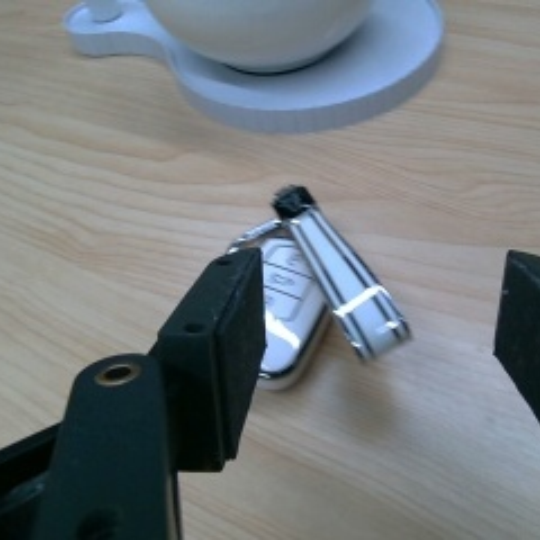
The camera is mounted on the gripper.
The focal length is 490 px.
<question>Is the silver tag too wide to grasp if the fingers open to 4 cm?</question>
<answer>Nope</answer>
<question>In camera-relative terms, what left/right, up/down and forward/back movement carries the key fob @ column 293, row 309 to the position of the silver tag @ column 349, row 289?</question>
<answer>Right 2.0 cm, then up 0.8 cm, then back 2.6 cm</answer>
